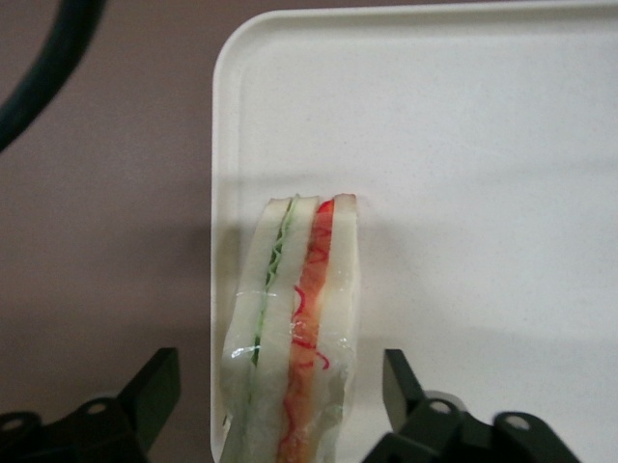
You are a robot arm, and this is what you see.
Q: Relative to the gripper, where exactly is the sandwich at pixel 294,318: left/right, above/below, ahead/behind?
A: Right 0.005 m; up 0.022 m; back 0.012 m
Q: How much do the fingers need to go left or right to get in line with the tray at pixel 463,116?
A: Right 0.086 m
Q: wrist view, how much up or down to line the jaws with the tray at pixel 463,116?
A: Up 0.106 m
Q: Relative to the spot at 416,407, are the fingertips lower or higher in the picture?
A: Higher
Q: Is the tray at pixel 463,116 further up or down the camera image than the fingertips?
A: Up
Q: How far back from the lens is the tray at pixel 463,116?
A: 0.181 m
